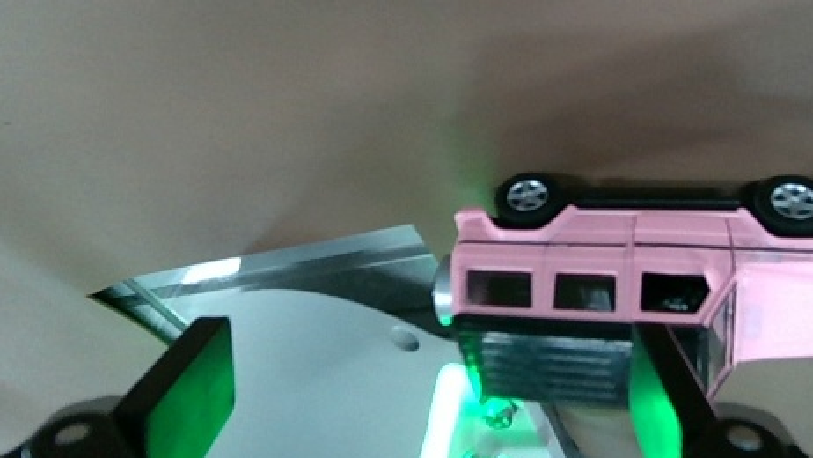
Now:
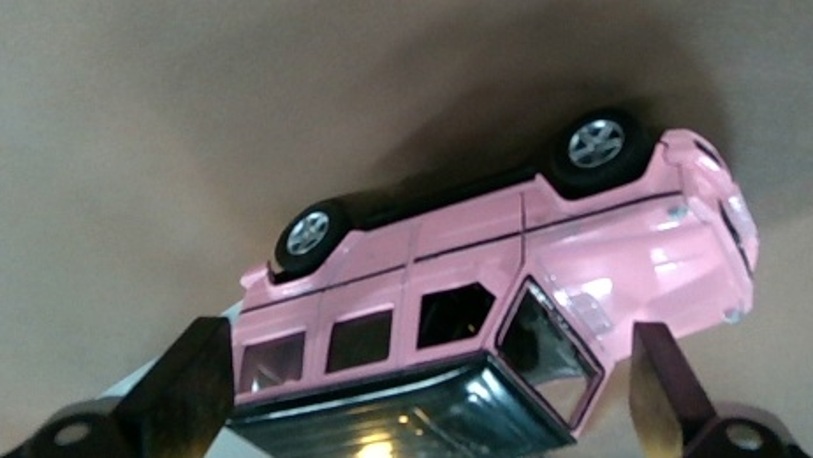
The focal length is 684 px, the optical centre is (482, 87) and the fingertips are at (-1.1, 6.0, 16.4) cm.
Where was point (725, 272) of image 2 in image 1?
out of view
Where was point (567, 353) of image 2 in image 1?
[720, 344]
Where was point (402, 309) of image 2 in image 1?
[625, 277]
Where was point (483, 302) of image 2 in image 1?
[692, 290]
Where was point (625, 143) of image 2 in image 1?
out of view
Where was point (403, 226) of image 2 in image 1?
[619, 214]
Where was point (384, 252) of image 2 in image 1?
[603, 230]
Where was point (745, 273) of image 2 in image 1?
out of view
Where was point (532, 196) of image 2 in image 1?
[736, 223]
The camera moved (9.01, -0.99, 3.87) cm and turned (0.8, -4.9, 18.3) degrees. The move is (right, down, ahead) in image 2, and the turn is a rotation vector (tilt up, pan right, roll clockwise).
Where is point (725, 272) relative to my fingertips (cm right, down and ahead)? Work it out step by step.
Same point in image 1: out of view, so can't triangulate
Estimated depth: about 14.6 cm
Right of the camera = (x - centre x) * depth / focal length = (725 - 482) * 14.6 / 684 = 5.2 cm
Down from the camera = (y - centre y) * depth / focal length = (272 - 87) * 14.6 / 684 = 3.9 cm
From the fingertips = (right, down, depth) - fingertips = (5.2, 3.9, 14.6) - (-1.1, 6.0, 16.4) = (6.3, -2.1, -1.8) cm
If I closed now, would that point be between the fingertips? no
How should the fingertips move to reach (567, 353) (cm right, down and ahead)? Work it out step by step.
Same point in image 1: (720, 344)
Lens distortion: small
Without the rotation = (720, 344) rotated by (-0.8, 4.9, -18.3) degrees = (863, 264)
Parallax in x = 863 - 567 = 296 px
Pixels from centre = 863 - 482 = 381 px
Depth = (focal length * move right - pixels from centre * move ahead) / parallax = (684 * 9.01 - 381 * 3.87) / 296 = (6162.84 - 1474.47) / 296 = 4688.37 / 296 = 15.8 cm
Right of the camera = (x - centre x) * depth / focal length = (567 - 482) * 15.8 / 684 = 2.0 cm
Down from the camera = (y - centre y) * depth / focal length = (353 - 87) * 15.8 / 684 = 6.1 cm
From the fingertips = (right, down, depth) - fingertips = (2.0, 6.1, 15.8) - (-1.1, 6.0, 16.4) = (3.1, 0.1, -0.6) cm
If I closed now, would that point be between the fingertips? maybe
